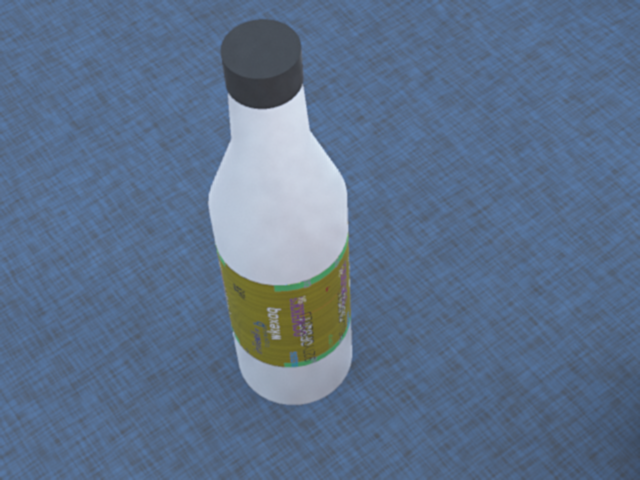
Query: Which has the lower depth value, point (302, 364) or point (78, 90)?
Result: point (302, 364)
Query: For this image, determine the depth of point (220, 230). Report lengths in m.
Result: 0.511
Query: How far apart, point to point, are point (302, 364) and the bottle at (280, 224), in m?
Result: 0.111
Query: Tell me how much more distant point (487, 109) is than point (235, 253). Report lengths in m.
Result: 0.211
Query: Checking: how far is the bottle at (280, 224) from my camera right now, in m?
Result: 0.495
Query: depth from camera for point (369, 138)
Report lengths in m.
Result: 0.716
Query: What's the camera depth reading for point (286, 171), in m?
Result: 0.481
